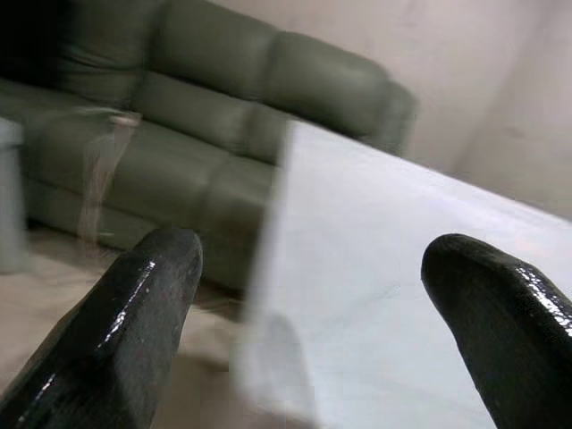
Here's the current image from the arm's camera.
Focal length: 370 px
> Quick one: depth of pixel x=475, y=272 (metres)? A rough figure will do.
about 0.08 metres
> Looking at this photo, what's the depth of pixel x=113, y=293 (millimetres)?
about 65 millimetres
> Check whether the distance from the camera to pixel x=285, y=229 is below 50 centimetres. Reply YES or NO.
YES
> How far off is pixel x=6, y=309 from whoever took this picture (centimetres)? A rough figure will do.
about 91 centimetres
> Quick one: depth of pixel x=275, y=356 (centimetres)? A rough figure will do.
about 19 centimetres
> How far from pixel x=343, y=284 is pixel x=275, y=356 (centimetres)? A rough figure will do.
about 10 centimetres
